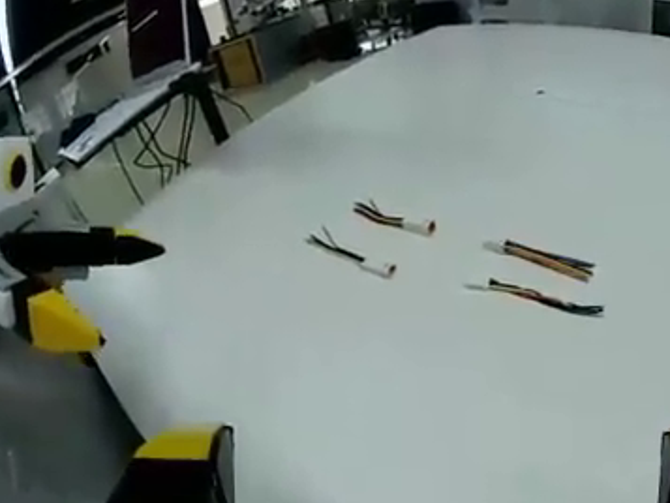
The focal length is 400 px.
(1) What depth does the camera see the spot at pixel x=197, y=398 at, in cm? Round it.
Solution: Roughly 26 centimeters.
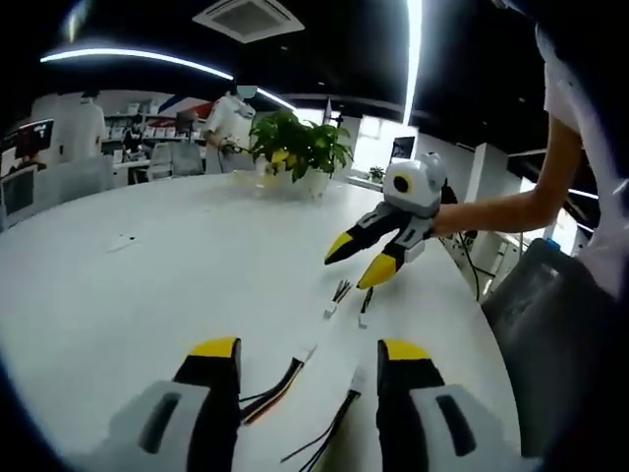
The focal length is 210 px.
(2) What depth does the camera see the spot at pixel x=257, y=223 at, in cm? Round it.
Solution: Roughly 43 centimeters.
